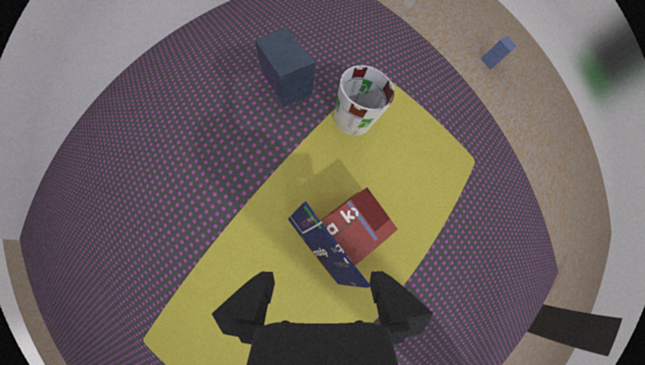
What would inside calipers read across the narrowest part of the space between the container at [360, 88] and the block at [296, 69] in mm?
41
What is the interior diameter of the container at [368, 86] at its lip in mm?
62
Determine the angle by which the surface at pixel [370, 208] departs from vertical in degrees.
90
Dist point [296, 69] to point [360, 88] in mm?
94
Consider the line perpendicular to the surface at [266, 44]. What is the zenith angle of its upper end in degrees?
0
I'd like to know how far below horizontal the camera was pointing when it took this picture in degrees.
78
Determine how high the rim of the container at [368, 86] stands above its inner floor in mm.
80
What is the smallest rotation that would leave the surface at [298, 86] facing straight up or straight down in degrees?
90
